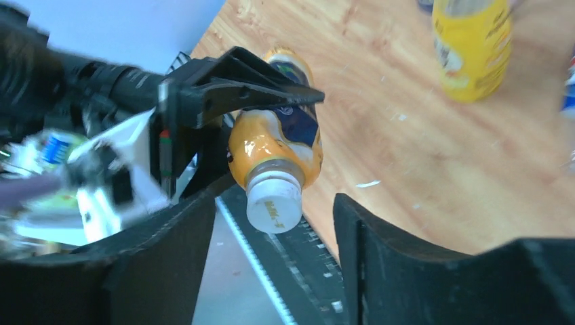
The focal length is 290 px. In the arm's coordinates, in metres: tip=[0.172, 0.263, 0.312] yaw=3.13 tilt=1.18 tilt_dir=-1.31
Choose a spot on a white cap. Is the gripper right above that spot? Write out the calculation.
White cap: pixel (274, 187)
Going straight down, the gripper lands at: (273, 196)
Gap right in the image: about -0.001 m
Gap up in the image: about 0.005 m
Image right, in the arm's axes = (cos(yaw), sin(yaw)) = (cos(3.13), sin(3.13)) = (-1.000, 0.012)
Image up, in the arm's axes = (-sin(yaw), cos(yaw)) = (-0.012, -1.000)
Move = gap right * image right + gap up * image up = -0.001 * (-1.000, 0.012) + 0.005 * (-0.012, -1.000) = (0.001, -0.005) m
Goal = tip + move = (0.172, 0.263) + (0.001, -0.005) = (0.173, 0.258) m
Distance to move = sqrt(0.001^2 + (-0.005)^2) = 0.005 m
Lined up (within 0.02 m)? 0.005 < 0.02, so yes
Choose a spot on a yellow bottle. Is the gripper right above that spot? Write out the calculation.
Yellow bottle: pixel (472, 22)
Going straight down, the gripper lands at: (273, 196)
Gap right in the image: about 0.101 m
Gap up in the image: about 0.145 m
Image right, in the arm's axes = (cos(yaw), sin(yaw)) = (cos(3.13), sin(3.13)) = (-1.000, 0.012)
Image up, in the arm's axes = (-sin(yaw), cos(yaw)) = (-0.012, -1.000)
Move = gap right * image right + gap up * image up = 0.101 * (-1.000, 0.012) + 0.145 * (-0.012, -1.000) = (-0.103, -0.144) m
Goal = tip + move = (0.172, 0.263) + (-0.103, -0.144) = (0.069, 0.119) m
Distance to move = sqrt((-0.103)^2 + (-0.144)^2) = 0.177 m
Lined up (within 0.02 m)? 0.177 >= 0.02, so no
